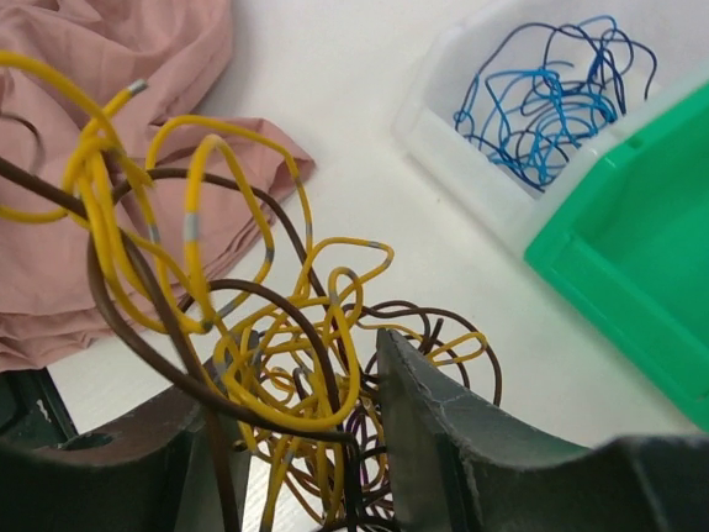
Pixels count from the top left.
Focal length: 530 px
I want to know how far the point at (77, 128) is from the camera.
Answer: Along the camera's viewing axis, the point at (77, 128) is 37.6 cm out.
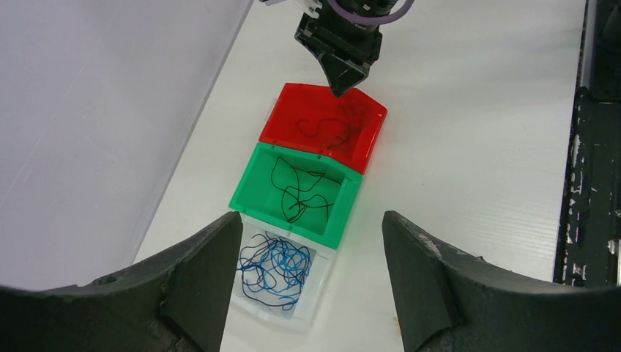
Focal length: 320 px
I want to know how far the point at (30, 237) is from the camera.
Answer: Along the camera's viewing axis, the point at (30, 237) is 52.1 cm out.
